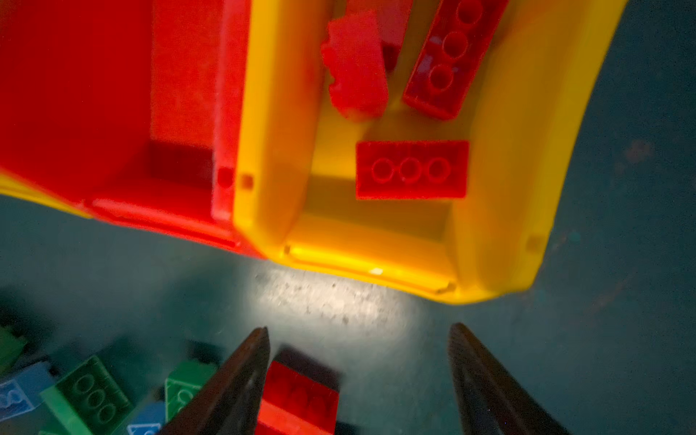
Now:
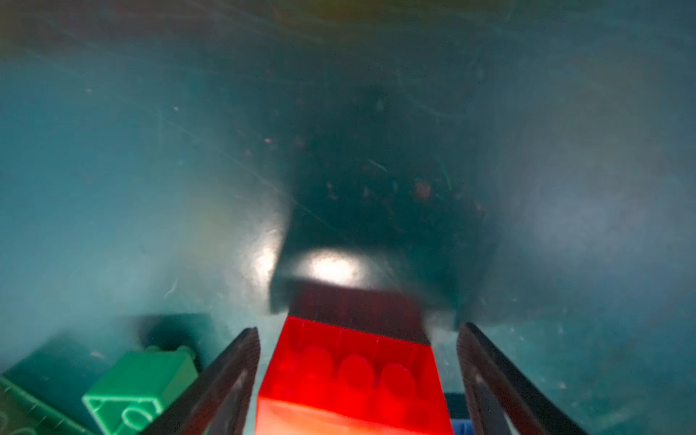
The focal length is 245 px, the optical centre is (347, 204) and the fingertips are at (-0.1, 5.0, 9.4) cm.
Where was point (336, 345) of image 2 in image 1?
[293, 381]
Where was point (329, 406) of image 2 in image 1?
[282, 409]
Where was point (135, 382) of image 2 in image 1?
[190, 377]
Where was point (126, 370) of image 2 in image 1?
[185, 369]
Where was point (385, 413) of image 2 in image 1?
[305, 418]
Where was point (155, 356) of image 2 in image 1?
[199, 365]
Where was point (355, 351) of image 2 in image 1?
[301, 386]
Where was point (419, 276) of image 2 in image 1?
[338, 357]
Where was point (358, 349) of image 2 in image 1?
[301, 386]
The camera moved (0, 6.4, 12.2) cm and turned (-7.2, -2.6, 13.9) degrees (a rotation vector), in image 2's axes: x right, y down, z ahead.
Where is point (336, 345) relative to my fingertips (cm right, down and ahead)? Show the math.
Same point in image 1: (293, 381)
Lens distortion: small
Without the rotation = (293, 381) rotated by (7.2, 2.6, -13.9) degrees = (345, 343)
Shift in x = 345 − 336 = 9 px, too small to triangulate
Depth by eye ≈ 9.7 cm
Right of the camera ≈ -0.5 cm
Down from the camera ≈ 5.3 cm
Offset = (right, down, depth) − fingertips = (-0.5, 5.3, 9.7) − (-0.1, 5.0, 9.4) = (-0.4, 0.3, 0.3) cm
Between the fingers? yes
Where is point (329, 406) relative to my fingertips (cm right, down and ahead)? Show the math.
Same point in image 1: (282, 409)
Lens distortion: small, but non-square pixels can throw off triangulation
Depth by eye ≈ 7.8 cm
Right of the camera ≈ -0.6 cm
Down from the camera ≈ 6.1 cm
Offset = (right, down, depth) − fingertips = (-0.6, 6.1, 7.8) − (-0.1, 5.0, 9.4) = (-0.5, 1.1, -1.6) cm
Between the fingers? yes
